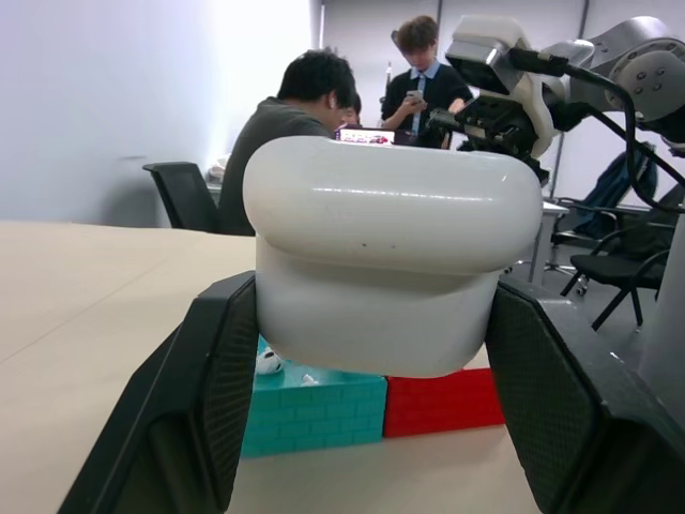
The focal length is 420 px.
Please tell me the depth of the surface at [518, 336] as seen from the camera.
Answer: That's 80 millimetres.
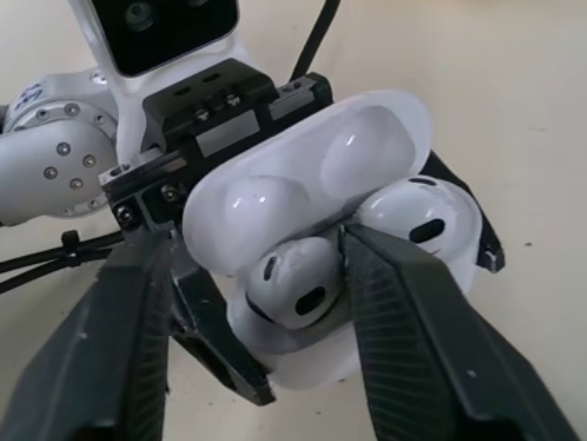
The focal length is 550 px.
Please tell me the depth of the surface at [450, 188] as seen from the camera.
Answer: That's 108 millimetres.
